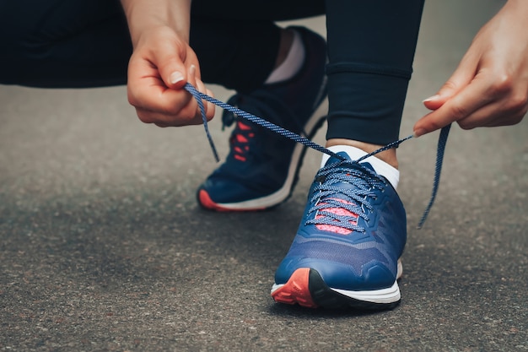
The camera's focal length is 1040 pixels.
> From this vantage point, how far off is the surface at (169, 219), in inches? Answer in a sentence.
I'd say 43.5in.
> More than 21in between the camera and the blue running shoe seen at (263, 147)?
yes
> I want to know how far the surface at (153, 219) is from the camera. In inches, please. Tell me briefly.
Estimated at 43.7in.
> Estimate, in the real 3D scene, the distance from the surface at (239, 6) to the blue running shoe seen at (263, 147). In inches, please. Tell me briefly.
About 6.0in apart.
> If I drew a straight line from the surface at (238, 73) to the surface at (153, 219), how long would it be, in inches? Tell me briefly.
7.1in
